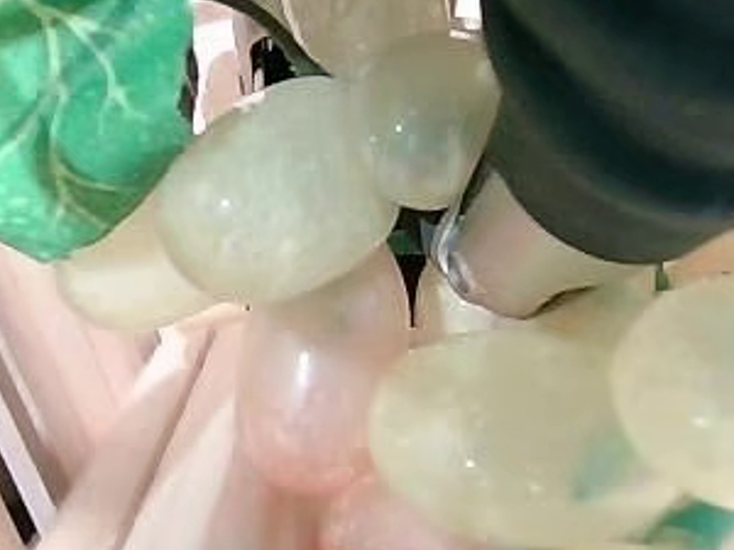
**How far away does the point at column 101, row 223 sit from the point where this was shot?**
9.2 cm

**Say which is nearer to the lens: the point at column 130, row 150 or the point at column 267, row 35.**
The point at column 130, row 150

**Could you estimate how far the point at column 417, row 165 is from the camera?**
9.1 cm

